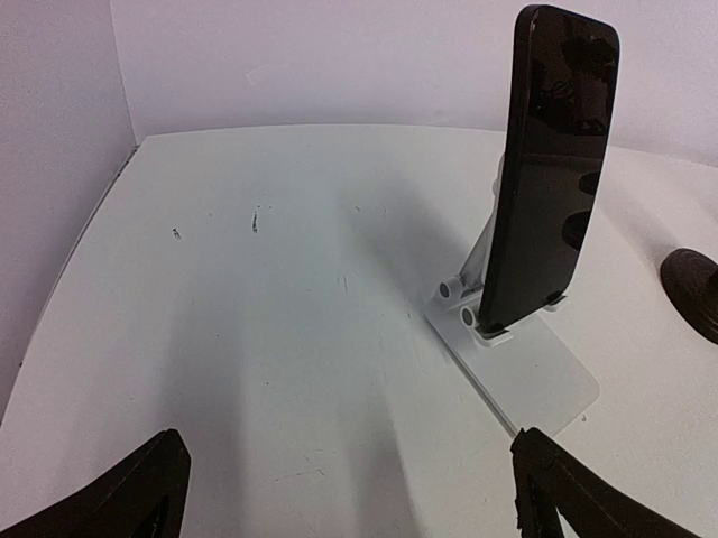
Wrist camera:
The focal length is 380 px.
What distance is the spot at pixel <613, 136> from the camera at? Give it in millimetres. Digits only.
500
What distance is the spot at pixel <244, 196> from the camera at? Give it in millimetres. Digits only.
320
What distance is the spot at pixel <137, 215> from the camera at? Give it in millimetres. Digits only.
298
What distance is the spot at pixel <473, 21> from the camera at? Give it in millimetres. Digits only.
376
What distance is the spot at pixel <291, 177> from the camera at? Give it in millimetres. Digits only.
345
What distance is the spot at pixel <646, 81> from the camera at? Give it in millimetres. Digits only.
431
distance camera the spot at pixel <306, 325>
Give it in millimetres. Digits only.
225
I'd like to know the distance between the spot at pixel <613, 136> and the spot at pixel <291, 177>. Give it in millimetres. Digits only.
526
